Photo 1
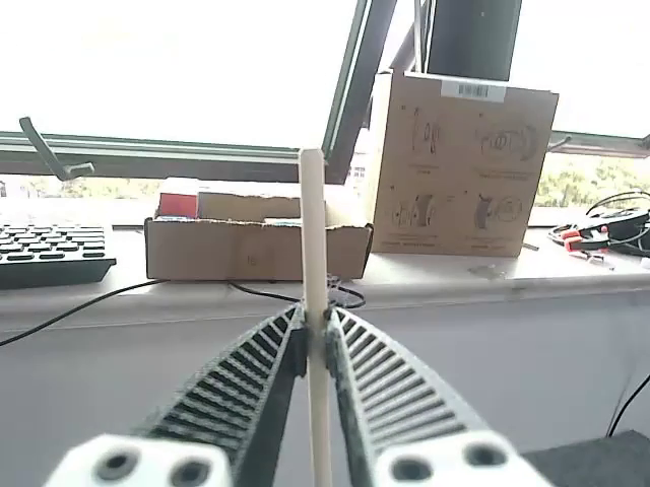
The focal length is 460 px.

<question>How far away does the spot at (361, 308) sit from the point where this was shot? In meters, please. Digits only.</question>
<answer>0.439</answer>
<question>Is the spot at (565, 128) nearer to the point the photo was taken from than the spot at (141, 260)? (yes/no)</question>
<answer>no</answer>
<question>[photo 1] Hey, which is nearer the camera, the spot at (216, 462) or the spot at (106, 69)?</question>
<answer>spot at (216, 462)</answer>
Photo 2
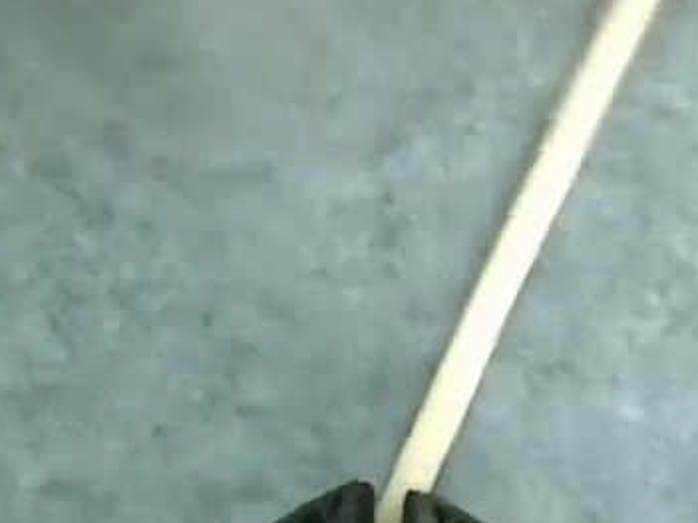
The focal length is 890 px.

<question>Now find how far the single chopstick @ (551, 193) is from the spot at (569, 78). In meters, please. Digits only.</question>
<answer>0.019</answer>
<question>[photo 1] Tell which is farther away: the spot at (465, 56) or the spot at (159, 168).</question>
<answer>spot at (159, 168)</answer>
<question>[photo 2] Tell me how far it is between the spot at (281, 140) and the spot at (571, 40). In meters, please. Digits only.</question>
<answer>0.049</answer>
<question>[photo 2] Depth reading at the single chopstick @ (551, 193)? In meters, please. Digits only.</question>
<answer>0.140</answer>
